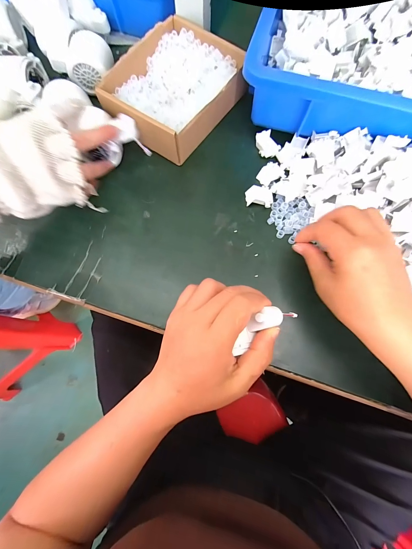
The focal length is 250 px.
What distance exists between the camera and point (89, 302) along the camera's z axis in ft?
0.923

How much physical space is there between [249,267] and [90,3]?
1.507 feet

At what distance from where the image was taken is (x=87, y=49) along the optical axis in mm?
342

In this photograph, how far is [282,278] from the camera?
29.1 centimetres

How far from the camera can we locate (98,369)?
1.457 feet

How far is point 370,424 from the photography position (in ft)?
1.572

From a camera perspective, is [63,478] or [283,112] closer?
[63,478]

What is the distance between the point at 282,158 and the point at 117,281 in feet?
0.879

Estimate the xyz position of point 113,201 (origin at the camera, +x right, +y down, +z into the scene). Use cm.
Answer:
(-12.1, -9.6, 32.3)

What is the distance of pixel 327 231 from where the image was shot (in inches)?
9.43

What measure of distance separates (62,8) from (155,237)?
34.5 cm

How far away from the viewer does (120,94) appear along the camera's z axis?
32.9 cm

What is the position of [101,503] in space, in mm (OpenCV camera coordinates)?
(-102, 224, 240)

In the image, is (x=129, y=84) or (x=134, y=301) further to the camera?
(x=129, y=84)

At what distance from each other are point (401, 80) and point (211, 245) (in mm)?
289

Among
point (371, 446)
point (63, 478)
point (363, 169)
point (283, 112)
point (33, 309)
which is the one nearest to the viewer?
point (63, 478)

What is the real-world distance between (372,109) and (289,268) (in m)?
0.207

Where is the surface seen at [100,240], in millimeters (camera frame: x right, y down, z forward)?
(-132, -42, 307)

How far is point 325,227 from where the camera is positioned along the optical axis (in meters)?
0.242

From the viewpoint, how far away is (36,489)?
0.251 metres

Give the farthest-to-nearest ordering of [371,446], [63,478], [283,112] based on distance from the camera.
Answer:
[371,446]
[283,112]
[63,478]

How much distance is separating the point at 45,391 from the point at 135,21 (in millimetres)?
1216
